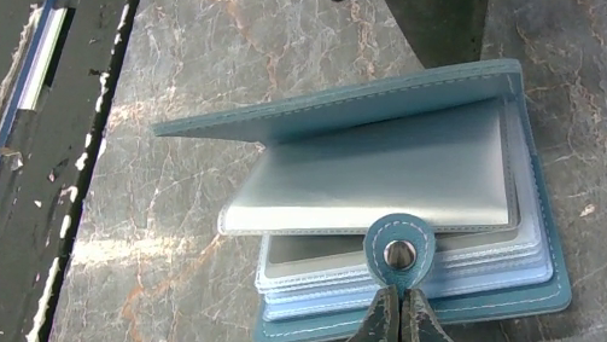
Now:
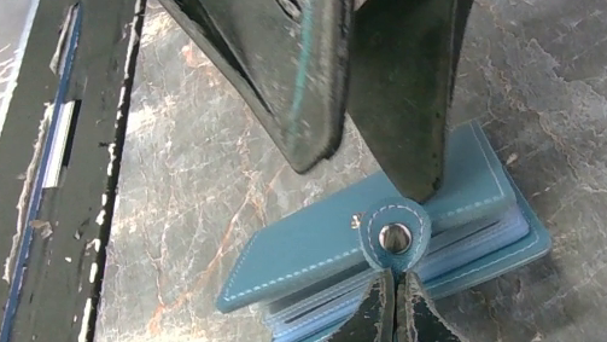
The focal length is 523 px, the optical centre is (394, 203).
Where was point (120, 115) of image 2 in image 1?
[118, 39]
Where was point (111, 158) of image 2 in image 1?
[102, 91]
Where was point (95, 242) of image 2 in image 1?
[72, 190]
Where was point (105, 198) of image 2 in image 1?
[89, 139]
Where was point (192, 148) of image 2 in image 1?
[199, 102]
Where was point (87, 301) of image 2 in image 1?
[54, 260]
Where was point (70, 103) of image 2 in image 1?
[61, 10]
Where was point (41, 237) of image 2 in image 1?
[9, 168]
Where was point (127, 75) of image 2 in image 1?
out of view
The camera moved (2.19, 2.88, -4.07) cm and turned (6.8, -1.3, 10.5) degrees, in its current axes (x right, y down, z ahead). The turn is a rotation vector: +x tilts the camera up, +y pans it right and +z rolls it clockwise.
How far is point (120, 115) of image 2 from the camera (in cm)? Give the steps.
In image 1: (118, 39)
Lens distortion: small
Corrected for the turn = (118, 39) rotated by (-6.8, 1.3, -10.5) degrees = (121, 156)
Parallax in y = 156 - 115 = 41 px
Pixels from centre = 156 - 203 = -47 px
Depth = (focal length * move down - pixels from centre * move ahead) / parallax = (523 * 2.88 - (-47) * (-4.07)) / 41 = (1506.24 - 191.29) / 41 = 1314.95 / 41 = 32.1 cm
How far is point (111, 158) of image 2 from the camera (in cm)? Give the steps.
In image 1: (102, 91)
Lens distortion: small
Corrected for the turn = (102, 91) rotated by (-6.8, 1.3, -10.5) degrees = (111, 208)
Parallax in y = 208 - 158 = 50 px
Pixels from centre = 208 - 203 = 5 px
Depth = (focal length * move down - pixels from centre * move ahead) / parallax = (523 * 2.88 - 5 * (-4.07)) / 50 = (1506.24 - (-20.35)) / 50 = 1526.59 / 50 = 30.5 cm
